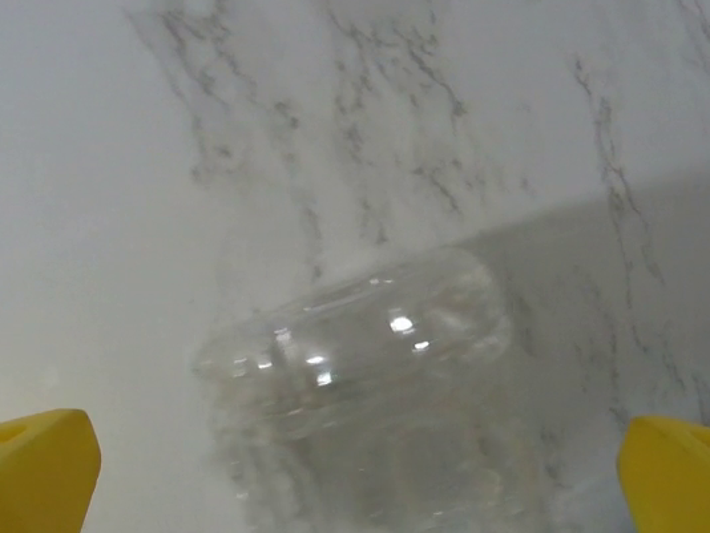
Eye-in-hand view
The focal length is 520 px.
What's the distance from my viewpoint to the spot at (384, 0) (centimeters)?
Seen from the camera, the spot at (384, 0) lies at a depth of 16.5 centimeters.

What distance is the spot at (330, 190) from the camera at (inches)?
The z-distance from the camera to the spot at (330, 190) is 5.8 inches.

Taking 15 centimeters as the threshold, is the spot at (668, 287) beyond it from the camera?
yes

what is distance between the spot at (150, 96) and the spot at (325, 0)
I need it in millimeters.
Straight-line distance, the spot at (150, 96) to the spot at (325, 0): 62 millimeters.

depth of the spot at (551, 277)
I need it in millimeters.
The camera sees the spot at (551, 277) at a depth of 184 millimeters.

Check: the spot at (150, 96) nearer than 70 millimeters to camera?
no

